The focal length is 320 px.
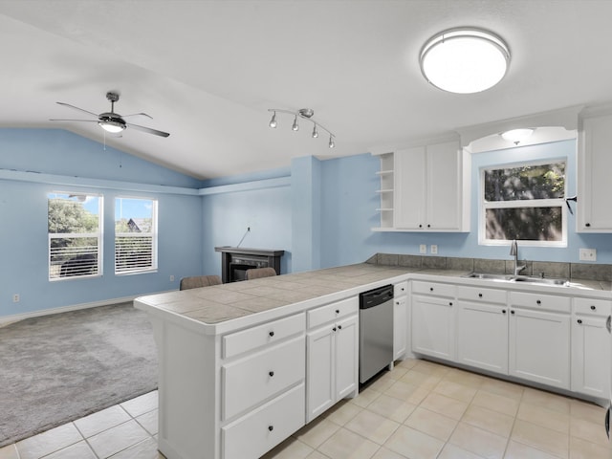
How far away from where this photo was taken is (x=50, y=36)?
2717 mm

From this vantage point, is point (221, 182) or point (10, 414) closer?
point (10, 414)

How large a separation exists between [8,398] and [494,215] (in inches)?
191

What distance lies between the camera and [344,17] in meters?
1.74

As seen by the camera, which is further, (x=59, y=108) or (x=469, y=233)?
(x=59, y=108)

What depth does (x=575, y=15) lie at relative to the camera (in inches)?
65.6

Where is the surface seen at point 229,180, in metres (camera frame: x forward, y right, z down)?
(6.62, -1.56, -1.01)

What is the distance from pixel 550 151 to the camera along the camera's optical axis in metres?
3.13

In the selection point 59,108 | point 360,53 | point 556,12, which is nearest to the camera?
point 556,12

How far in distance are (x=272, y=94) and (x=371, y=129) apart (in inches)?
51.0

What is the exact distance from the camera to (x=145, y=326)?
14.9ft

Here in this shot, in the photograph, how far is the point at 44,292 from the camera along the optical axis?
512 centimetres

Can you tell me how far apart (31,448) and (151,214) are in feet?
16.5

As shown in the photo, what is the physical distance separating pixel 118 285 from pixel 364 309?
16.9ft

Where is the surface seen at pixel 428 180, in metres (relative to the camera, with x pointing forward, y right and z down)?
(3.56, 1.36, -0.54)

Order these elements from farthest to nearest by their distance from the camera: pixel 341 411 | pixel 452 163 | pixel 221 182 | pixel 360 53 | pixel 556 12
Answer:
pixel 221 182 → pixel 452 163 → pixel 341 411 → pixel 360 53 → pixel 556 12

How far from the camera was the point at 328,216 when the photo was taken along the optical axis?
183 inches

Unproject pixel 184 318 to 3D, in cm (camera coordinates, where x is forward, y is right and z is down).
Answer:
(170, -64, 47)

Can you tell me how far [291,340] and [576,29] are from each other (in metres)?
2.40

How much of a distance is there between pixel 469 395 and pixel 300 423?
1.52m

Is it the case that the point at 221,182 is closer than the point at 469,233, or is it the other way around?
the point at 469,233

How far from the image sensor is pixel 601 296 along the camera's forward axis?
2.43 metres

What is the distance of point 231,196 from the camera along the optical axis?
21.6ft
